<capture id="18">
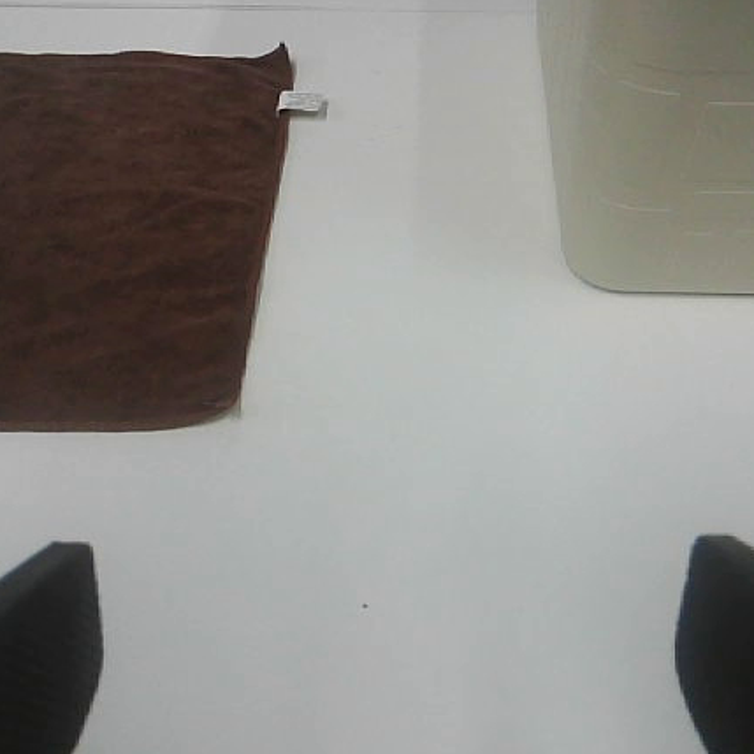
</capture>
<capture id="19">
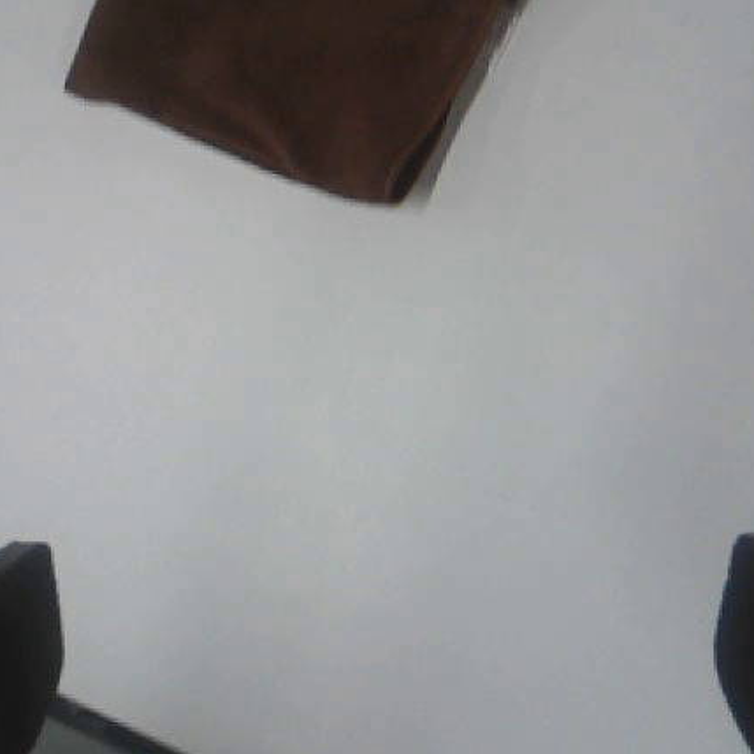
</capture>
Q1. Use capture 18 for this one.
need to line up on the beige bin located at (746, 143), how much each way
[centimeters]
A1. 16.9 cm right, 2.8 cm up

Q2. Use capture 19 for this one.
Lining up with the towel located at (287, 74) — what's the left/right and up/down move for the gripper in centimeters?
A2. 3.5 cm left, 5.8 cm up

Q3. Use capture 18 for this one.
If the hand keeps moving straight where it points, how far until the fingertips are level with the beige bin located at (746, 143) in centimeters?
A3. 30.7 cm

